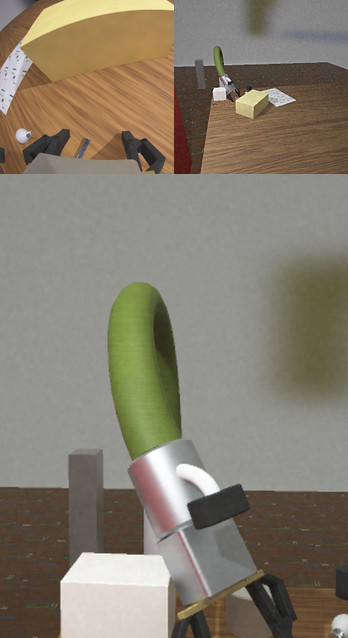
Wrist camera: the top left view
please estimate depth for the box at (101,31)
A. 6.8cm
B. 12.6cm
B
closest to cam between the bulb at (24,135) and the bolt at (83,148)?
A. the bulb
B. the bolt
B
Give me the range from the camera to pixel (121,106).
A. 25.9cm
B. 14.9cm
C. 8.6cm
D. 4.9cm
B
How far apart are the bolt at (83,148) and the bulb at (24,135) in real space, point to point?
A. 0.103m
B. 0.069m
A
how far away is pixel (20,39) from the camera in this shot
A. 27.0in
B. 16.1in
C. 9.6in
B
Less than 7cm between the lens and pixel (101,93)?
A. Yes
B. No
B
